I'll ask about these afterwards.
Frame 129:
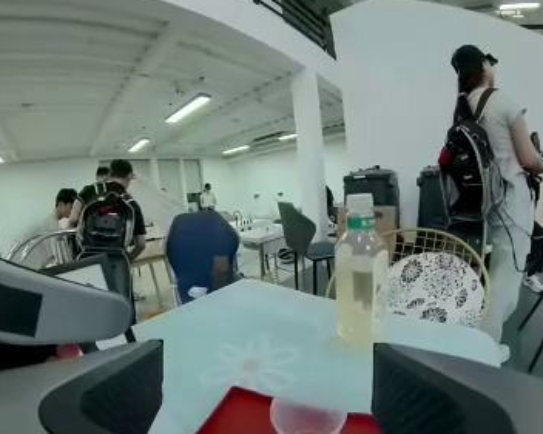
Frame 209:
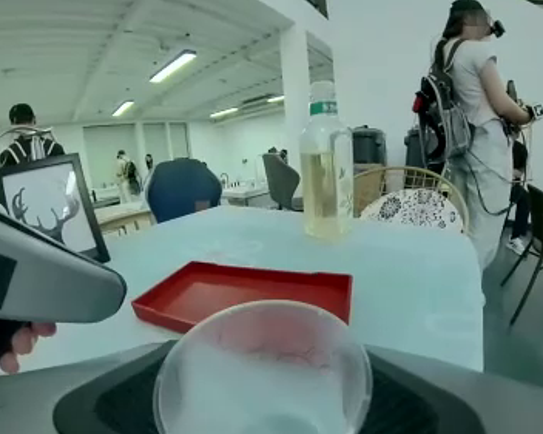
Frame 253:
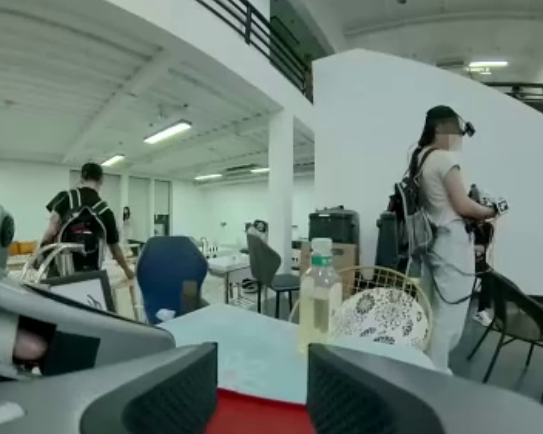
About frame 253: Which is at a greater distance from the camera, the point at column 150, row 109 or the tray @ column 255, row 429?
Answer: The point at column 150, row 109
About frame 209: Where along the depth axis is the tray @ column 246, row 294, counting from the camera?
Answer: 0.22 m
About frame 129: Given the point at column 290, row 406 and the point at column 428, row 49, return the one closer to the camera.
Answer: The point at column 290, row 406
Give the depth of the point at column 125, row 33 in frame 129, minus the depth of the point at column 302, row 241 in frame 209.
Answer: 1.35 m
